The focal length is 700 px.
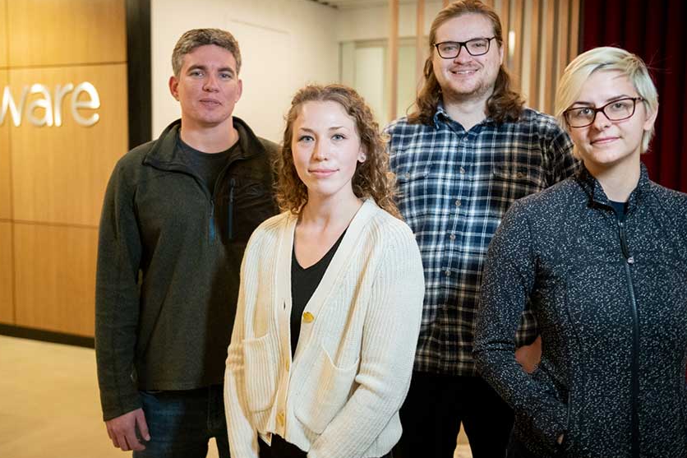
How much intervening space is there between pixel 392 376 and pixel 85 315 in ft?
15.3

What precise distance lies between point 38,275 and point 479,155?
483cm

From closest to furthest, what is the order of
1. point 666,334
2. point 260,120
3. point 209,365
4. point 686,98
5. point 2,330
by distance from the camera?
point 666,334
point 209,365
point 686,98
point 2,330
point 260,120

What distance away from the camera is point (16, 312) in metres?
5.95

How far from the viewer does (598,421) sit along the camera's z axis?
1.47m

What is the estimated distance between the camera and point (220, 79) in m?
1.96

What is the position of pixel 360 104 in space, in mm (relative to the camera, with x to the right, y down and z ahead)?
(41, -305, 1715)

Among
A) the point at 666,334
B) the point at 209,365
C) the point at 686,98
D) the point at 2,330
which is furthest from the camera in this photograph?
the point at 2,330

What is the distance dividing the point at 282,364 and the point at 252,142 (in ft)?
2.50

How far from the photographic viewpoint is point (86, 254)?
5580mm

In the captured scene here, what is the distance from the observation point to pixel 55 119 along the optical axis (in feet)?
18.4

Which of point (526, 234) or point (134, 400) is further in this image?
point (134, 400)

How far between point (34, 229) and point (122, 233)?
14.1 ft

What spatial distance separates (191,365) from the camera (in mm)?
1966

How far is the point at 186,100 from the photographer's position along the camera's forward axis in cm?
197

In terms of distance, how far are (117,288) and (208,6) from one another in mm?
4612

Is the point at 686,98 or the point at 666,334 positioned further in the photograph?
the point at 686,98

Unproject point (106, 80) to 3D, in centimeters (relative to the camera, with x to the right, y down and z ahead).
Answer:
(-185, -115, 539)

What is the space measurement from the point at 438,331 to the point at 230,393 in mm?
647

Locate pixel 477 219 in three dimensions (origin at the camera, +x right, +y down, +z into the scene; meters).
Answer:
(0.38, -0.03, 2.01)

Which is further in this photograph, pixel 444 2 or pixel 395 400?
pixel 444 2

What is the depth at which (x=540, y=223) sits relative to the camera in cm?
153

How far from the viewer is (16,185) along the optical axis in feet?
19.1
